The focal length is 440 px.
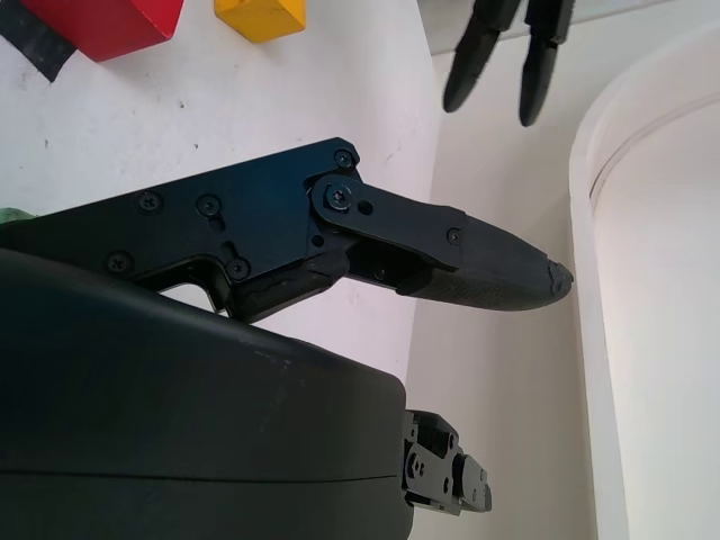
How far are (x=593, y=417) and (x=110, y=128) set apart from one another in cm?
68.1

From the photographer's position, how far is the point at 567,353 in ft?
2.626

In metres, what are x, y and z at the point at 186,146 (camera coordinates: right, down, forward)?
(-0.119, -0.081, 0.286)

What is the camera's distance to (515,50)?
46.53 inches

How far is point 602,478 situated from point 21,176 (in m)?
0.709

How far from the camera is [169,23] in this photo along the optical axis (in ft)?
0.694

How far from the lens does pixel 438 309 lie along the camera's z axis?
3.016ft

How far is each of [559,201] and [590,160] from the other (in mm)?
123

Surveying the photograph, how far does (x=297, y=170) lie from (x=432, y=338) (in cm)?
83.5

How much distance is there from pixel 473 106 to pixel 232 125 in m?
0.968

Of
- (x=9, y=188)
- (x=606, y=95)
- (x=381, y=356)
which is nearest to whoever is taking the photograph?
(x=9, y=188)

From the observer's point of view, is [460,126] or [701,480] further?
[460,126]

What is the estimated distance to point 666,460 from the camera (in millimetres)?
699

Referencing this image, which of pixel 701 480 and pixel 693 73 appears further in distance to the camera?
pixel 693 73

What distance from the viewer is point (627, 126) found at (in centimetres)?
97.9

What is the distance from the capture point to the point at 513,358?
829mm

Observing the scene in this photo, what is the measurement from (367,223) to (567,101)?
115.4 centimetres

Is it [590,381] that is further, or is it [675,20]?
[675,20]

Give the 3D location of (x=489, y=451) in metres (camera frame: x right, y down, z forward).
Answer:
(0.213, 0.319, 0.777)

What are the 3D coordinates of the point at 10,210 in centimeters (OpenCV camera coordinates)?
(-11.8, -2.0, 14.4)

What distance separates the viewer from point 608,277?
2.850 ft

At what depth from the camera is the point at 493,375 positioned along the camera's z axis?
828 millimetres

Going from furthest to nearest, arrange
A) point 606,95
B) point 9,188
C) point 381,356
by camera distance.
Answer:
1. point 606,95
2. point 381,356
3. point 9,188
